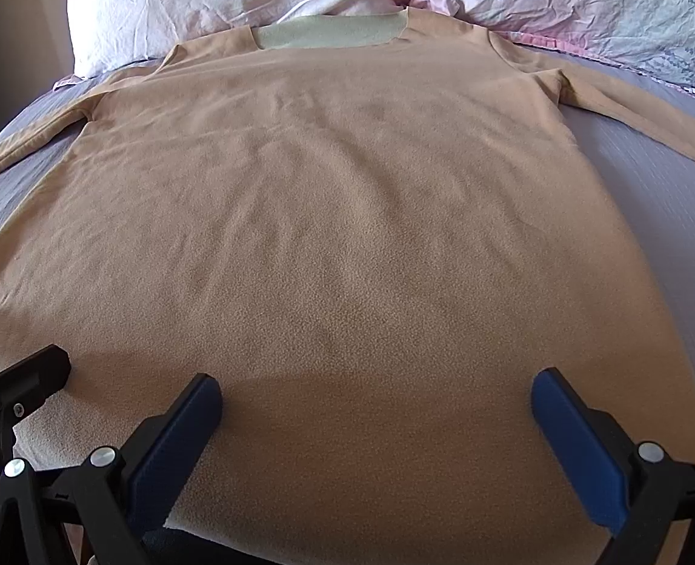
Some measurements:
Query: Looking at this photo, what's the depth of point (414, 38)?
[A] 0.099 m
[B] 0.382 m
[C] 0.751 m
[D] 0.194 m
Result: [B]
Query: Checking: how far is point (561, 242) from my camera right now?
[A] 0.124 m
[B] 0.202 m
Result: [B]
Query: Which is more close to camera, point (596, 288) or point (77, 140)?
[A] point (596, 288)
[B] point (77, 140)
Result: [A]
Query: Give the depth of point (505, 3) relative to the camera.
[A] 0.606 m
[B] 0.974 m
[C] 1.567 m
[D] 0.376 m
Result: [D]
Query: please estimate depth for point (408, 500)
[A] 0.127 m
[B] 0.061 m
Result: [A]
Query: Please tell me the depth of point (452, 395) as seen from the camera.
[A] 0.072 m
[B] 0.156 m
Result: [B]
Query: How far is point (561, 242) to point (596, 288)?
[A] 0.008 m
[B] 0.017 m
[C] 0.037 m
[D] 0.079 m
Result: [C]
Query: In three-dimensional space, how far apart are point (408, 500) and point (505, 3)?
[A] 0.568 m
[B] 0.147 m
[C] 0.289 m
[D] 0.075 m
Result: [A]
